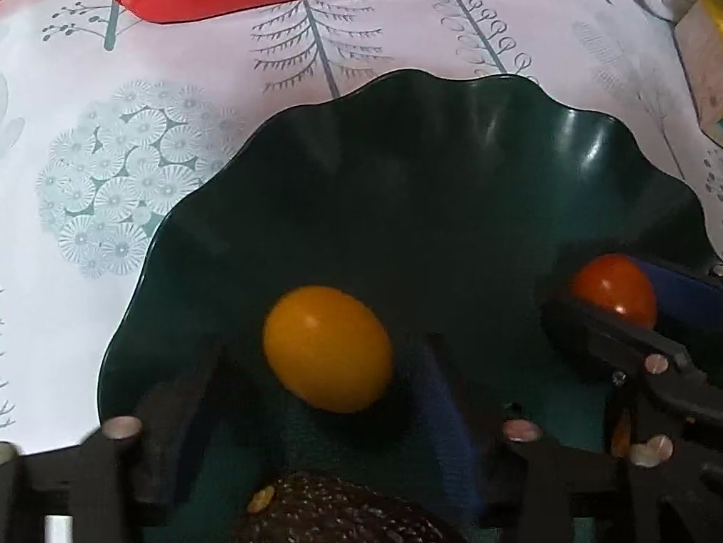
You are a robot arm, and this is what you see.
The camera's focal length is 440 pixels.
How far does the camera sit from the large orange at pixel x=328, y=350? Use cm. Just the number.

10.4

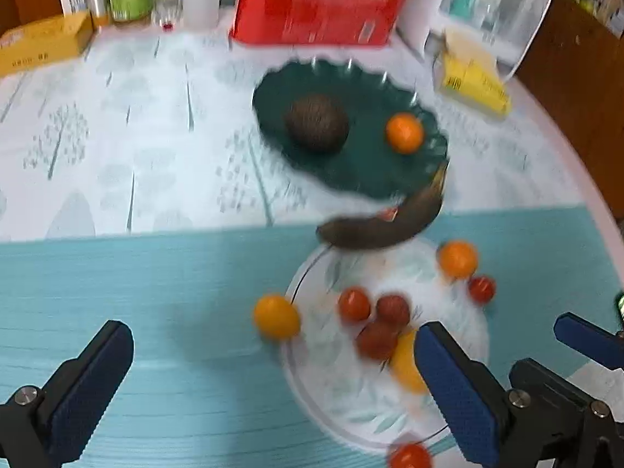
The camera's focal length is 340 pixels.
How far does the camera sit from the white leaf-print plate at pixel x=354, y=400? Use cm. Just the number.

22.8

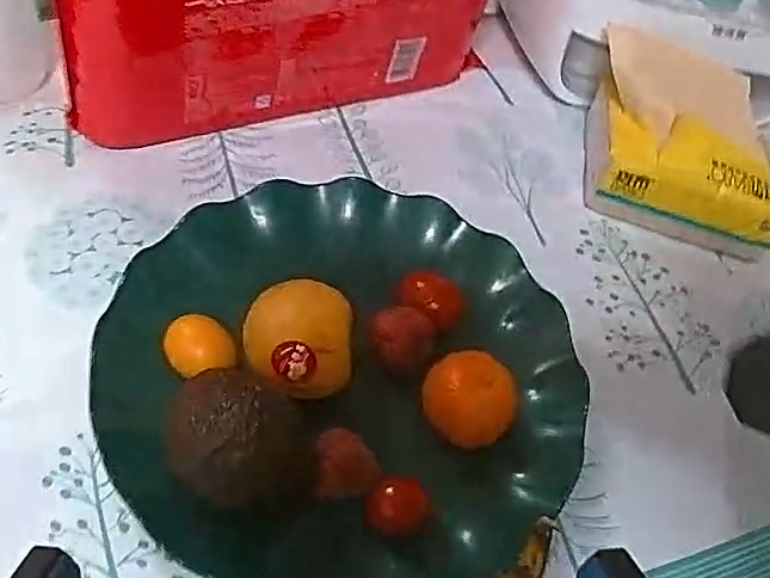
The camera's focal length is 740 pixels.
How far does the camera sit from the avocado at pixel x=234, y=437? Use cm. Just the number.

28.4

